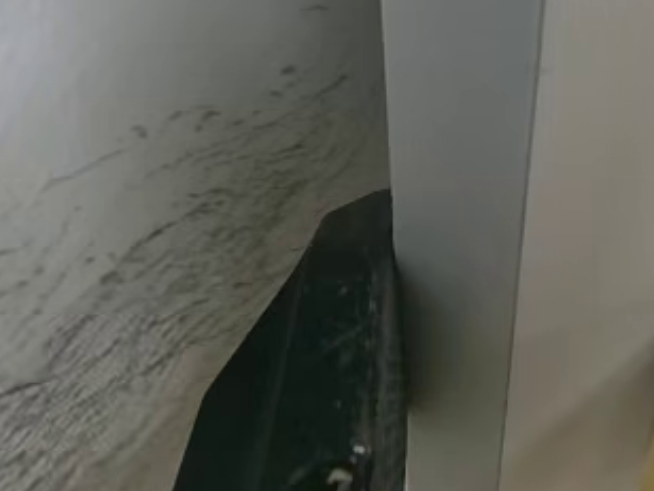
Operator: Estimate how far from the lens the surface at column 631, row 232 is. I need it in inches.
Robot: About 2.5 inches.
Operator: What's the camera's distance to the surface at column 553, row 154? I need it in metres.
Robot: The camera is 0.060 metres from the surface at column 553, row 154.
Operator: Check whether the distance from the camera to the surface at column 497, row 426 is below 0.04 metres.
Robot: No.
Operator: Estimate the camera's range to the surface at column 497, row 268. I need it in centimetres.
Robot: About 6.9 centimetres from the camera.
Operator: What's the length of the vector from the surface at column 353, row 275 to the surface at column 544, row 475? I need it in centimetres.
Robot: 3.3 centimetres
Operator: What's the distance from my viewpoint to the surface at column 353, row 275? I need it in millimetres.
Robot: I'd say 74 millimetres.
